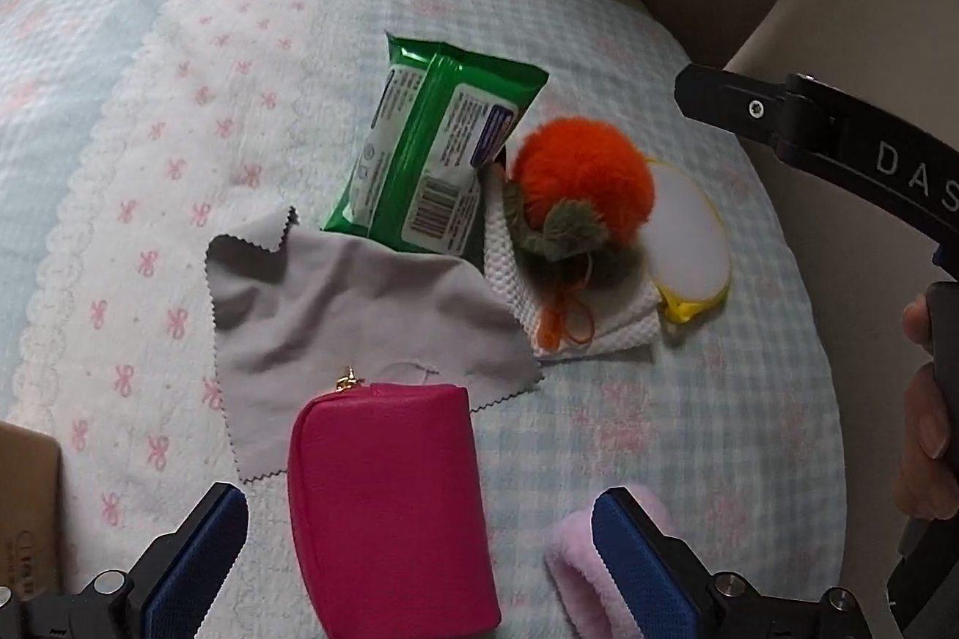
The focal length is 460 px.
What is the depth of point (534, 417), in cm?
22.2
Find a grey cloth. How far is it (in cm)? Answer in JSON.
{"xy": [349, 307], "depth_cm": 21.9}
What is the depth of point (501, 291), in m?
0.23
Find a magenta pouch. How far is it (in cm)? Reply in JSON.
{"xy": [389, 516], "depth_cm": 15.2}
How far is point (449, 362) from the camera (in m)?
0.22
